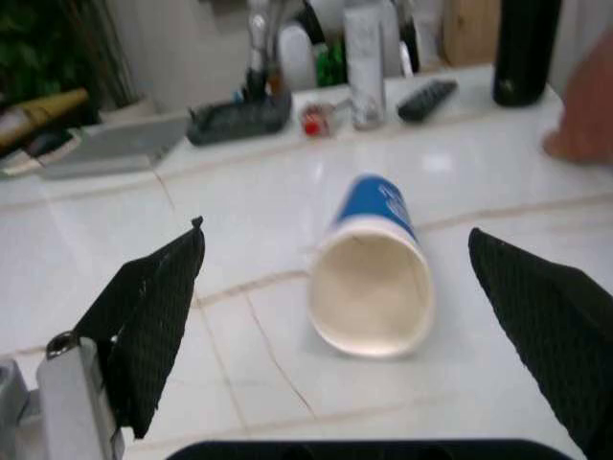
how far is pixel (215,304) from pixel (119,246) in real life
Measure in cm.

About 24.3 centimeters

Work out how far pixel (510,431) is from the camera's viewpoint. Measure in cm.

About 20.5 centimeters

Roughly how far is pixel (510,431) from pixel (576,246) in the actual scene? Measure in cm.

About 18.6 centimeters

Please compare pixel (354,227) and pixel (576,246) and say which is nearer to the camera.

Pixel (354,227)

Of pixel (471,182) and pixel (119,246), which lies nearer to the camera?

Pixel (471,182)

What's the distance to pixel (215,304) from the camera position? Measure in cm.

About 35.5 centimeters

